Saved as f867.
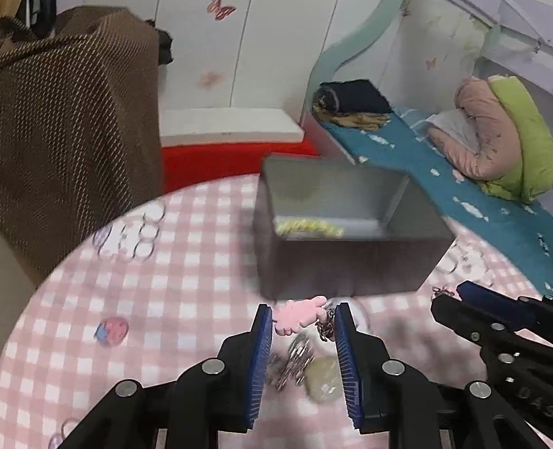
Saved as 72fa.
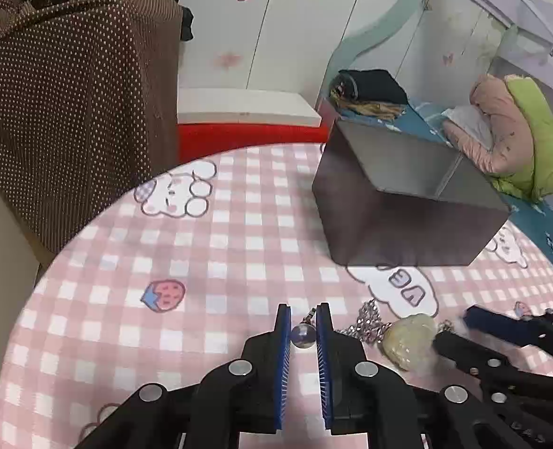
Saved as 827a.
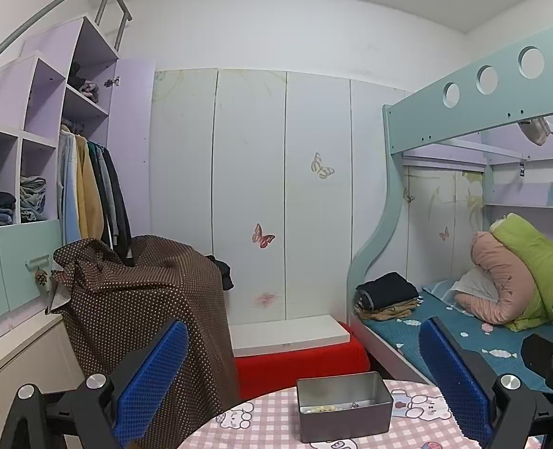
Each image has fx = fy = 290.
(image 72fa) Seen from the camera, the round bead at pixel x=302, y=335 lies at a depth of 12cm.
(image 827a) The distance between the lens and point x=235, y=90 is 154cm.
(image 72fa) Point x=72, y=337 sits 12cm from the camera.
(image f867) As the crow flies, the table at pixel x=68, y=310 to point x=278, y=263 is 16cm.
